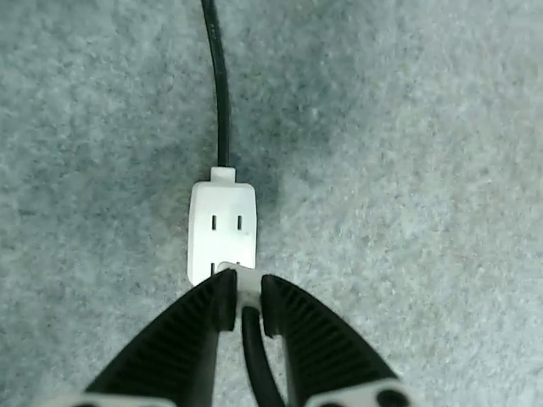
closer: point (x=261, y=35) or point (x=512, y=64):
point (x=261, y=35)
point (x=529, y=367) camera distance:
318 millimetres
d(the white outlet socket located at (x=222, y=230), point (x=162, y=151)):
46 millimetres
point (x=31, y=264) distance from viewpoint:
161 millimetres
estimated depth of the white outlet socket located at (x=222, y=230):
175 millimetres
